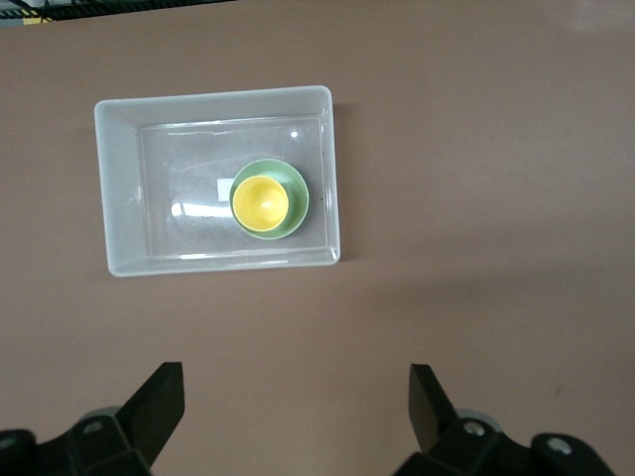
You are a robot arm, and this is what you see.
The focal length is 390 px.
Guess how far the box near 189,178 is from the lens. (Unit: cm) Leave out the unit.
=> 62.0
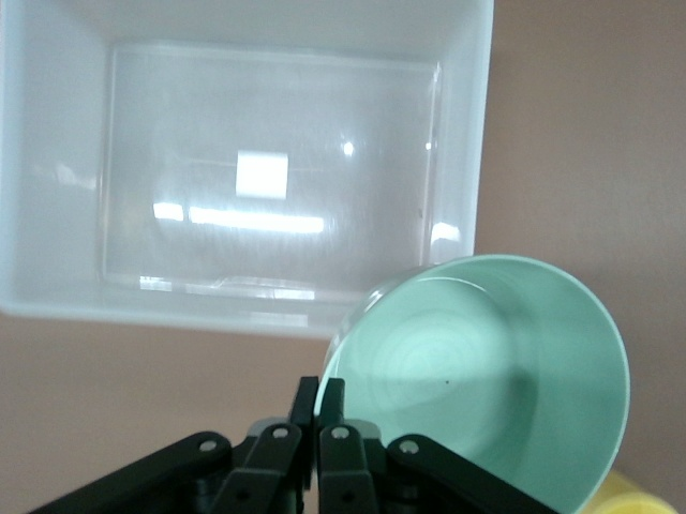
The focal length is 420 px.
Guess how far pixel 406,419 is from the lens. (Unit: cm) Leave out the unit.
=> 19.9
